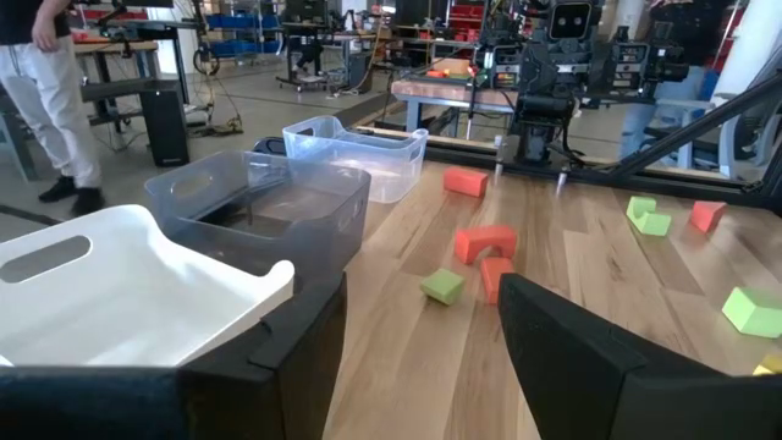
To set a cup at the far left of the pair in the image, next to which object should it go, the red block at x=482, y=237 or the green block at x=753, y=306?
the red block
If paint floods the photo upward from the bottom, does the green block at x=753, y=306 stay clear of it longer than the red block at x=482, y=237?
no
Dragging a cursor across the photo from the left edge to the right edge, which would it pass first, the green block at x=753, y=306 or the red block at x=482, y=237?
the red block
